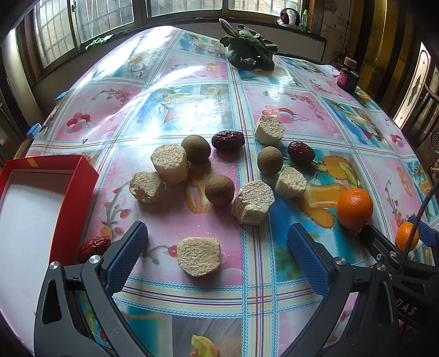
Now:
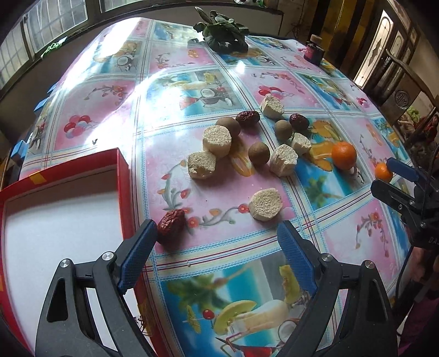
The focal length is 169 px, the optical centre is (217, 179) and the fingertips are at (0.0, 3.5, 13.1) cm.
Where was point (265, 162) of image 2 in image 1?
[227, 200]
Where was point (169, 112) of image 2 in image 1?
[152, 124]
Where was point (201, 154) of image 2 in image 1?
[148, 174]
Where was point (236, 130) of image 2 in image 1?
[203, 153]
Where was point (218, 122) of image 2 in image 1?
[184, 140]
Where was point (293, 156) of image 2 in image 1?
[266, 200]
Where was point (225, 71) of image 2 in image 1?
[234, 87]
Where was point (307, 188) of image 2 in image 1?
[281, 249]
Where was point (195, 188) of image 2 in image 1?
[136, 211]
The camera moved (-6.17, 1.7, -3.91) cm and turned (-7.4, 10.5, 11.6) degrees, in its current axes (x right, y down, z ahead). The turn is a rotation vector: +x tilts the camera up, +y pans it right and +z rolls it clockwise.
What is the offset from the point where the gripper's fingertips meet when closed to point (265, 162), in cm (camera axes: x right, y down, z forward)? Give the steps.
In image 1: (227, 200)
Lens distortion: small
With the camera's turn undone = (227, 200) rotated by (7.4, -10.5, -11.6) degrees = (198, 179)
Shift in x = 198 − 265 = -67 px
Pixels from centre = 198 − 217 = -19 px
Depth = (focal length × move right − pixels from centre × move ahead) / shift = (169 × (-6.17) − (-19) × (-3.91)) / (-67) = (-1042.73 − 74.29) / (-67) = -1117.02 / (-67) = 16.7 cm
Right of the camera ≈ 4.9 cm
Down from the camera ≈ -1.7 cm
Offset = (right, down, depth) − fingertips = (4.9, -1.7, 16.7) − (0.0, 3.5, 13.1) = (4.9, -5.2, 3.6) cm
Between the fingers? no
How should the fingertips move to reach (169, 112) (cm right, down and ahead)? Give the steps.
In image 1: (152, 124)
Lens distortion: small
With the camera's turn undone = (152, 124) rotated by (7.4, -10.5, -11.6) degrees = (95, 112)
Shift in x = 95 − 169 = -74 px
Pixels from centre = 95 − 217 = -122 px
Depth = (focal length × move right − pixels from centre × move ahead) / shift = (169 × (-6.17) − (-122) × (-3.91)) / (-74) = (-1042.73 − 477.02) / (-74) = -1519.75 / (-74) = 20.5 cm
Right of the camera ≈ -6.3 cm
Down from the camera ≈ -8.8 cm
Offset = (right, down, depth) − fingertips = (-6.3, -8.8, 20.5) − (0.0, 3.5, 13.1) = (-6.3, -12.3, 7.4) cm
Between the fingers? no
